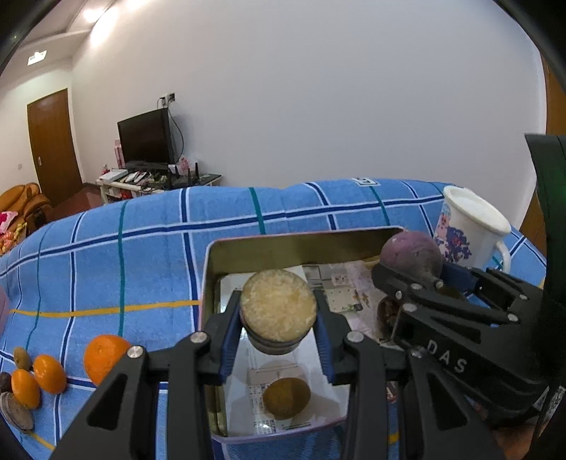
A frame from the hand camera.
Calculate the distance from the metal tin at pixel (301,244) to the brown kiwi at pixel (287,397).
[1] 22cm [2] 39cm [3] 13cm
3
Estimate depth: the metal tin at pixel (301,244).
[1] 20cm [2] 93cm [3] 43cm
1
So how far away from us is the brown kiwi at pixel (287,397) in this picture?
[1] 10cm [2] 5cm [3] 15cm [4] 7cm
1
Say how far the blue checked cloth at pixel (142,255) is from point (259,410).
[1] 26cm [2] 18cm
2
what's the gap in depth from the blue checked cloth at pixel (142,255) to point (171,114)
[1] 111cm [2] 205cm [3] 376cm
1
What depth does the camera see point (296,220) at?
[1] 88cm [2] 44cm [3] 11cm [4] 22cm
4
